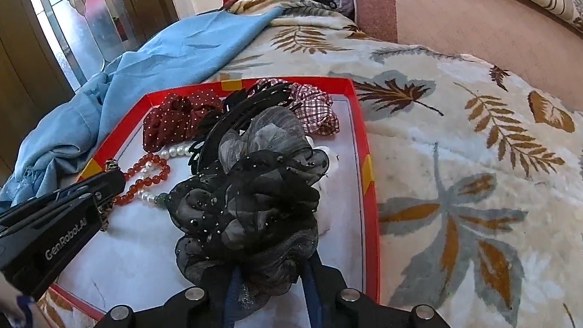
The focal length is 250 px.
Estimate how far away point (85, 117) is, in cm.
27.8
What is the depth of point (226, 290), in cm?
8.3
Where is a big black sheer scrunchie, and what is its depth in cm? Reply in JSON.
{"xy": [247, 209], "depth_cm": 9.8}
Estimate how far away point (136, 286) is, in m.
0.150
